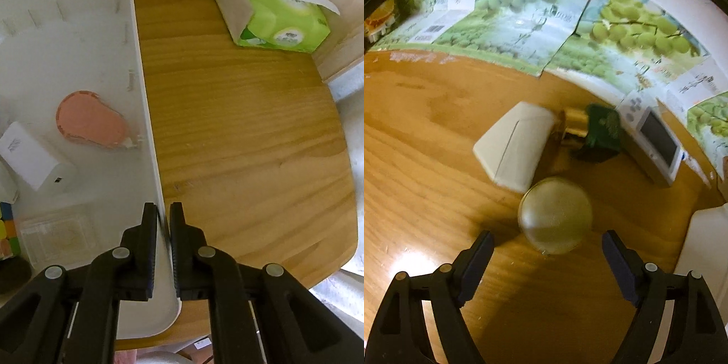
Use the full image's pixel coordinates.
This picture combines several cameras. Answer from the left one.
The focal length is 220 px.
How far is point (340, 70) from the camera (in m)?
0.204
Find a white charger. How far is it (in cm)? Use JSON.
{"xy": [34, 158], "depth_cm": 14.1}
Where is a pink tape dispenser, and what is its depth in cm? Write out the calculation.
Location: (89, 123)
Edge pixels: (94, 144), (101, 99)
Size in the image = √((101 - 94)² + (144 - 99)²) = 46 px
Real size ≈ 4.1 cm
Distance from the camera = focal length · real size / size in the image = 220 · 4.1 / 46 = 19.6 cm
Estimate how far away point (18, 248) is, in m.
0.166
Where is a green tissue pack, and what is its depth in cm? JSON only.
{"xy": [277, 15], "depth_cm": 17.7}
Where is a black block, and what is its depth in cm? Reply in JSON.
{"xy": [1, 274], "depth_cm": 12.4}
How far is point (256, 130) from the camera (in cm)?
21.9
